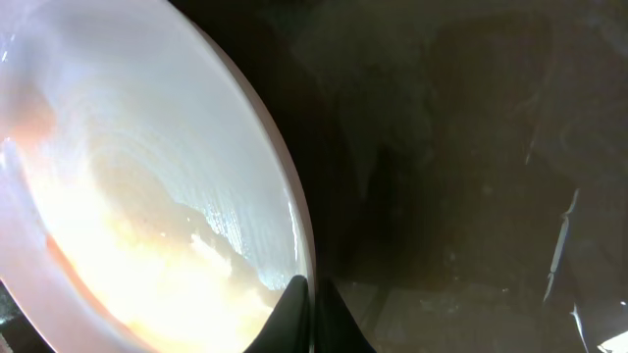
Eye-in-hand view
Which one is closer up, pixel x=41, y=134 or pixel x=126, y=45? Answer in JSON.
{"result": "pixel x=126, y=45"}

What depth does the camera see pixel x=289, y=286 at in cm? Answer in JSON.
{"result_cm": 8.4}

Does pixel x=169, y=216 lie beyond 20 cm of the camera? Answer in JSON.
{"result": false}

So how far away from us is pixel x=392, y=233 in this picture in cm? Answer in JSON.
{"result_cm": 9.6}

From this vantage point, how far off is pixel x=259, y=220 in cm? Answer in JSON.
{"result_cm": 10.5}

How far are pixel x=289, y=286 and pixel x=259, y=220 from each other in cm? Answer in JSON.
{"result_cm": 2.8}

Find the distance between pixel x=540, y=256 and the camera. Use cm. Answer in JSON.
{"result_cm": 8.1}

